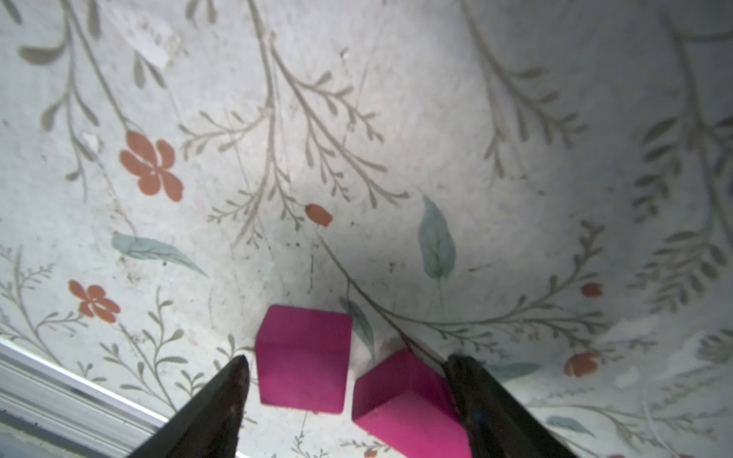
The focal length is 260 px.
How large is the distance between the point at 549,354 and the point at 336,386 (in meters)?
0.07

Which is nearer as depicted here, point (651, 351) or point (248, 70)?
point (248, 70)

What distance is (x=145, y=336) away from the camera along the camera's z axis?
0.334 ft

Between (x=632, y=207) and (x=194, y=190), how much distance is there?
0.12m

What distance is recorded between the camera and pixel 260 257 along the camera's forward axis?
8.2 cm

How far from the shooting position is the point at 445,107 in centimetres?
6.1

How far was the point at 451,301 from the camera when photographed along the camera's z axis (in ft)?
0.28

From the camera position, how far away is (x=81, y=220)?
0.08m

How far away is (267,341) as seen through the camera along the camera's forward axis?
0.258 feet

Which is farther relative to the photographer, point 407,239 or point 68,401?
point 68,401

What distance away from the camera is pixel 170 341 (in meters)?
0.10

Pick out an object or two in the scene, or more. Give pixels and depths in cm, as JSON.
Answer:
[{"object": "long magenta block", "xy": [405, 405], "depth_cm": 8.6}, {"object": "short magenta block", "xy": [304, 361], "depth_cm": 8.0}]

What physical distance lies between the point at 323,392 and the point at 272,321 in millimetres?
28

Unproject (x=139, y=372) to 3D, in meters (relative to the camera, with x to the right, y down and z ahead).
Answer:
(-0.095, 0.060, 0.111)

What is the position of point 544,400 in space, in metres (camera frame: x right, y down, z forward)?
(0.073, 0.064, 0.100)

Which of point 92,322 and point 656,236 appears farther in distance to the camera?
point 92,322

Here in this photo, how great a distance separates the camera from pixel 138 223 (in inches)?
3.16
